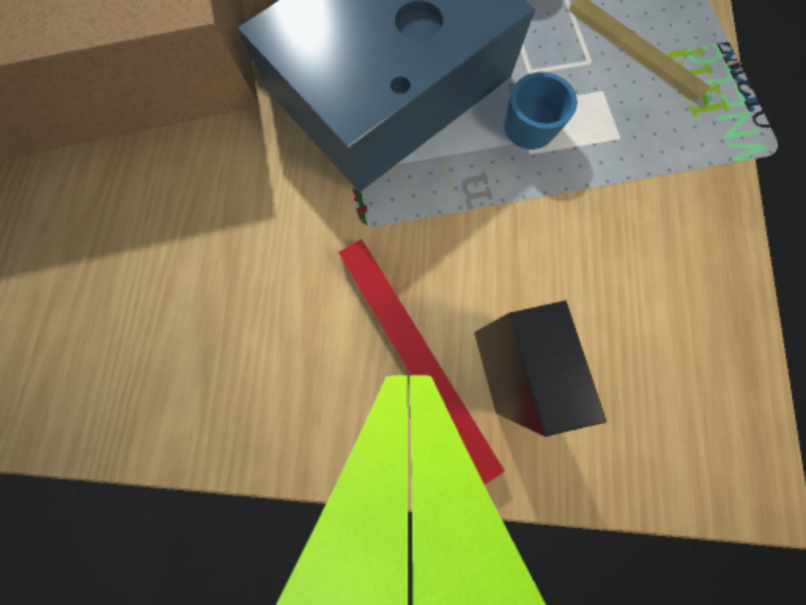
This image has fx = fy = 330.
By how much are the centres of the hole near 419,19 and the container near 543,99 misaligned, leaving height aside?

3.9in

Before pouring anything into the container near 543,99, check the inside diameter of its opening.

1.6in

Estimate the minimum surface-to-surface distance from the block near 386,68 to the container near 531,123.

0.8in

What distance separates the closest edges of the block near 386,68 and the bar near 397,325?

1.6in

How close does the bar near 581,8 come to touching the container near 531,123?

3.5in

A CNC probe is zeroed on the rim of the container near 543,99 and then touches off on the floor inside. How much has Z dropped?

0.9in

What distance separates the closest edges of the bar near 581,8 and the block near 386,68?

3.4in

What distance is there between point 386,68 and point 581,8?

8.0in

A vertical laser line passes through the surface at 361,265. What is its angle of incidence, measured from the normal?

0°

